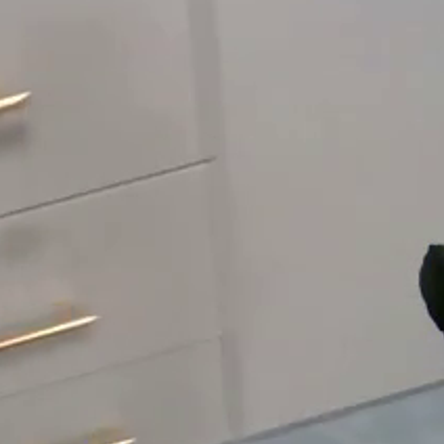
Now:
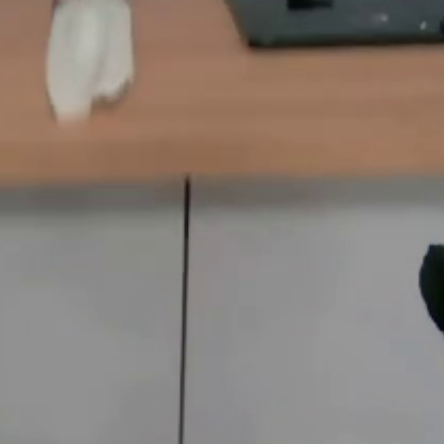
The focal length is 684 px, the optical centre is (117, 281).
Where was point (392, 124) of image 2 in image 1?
out of view
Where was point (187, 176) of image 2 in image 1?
out of view
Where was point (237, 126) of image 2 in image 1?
out of view
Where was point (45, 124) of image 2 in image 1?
out of view
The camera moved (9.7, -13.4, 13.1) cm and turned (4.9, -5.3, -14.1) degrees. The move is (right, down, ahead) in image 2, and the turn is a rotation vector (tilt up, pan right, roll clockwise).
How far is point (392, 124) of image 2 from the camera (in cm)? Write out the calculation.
Match in image 1: out of view, so can't triangulate
Estimated depth ≈ 28.6 cm
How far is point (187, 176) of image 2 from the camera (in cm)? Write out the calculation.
Match in image 1: out of view, so can't triangulate
Estimated depth ≈ 29.5 cm
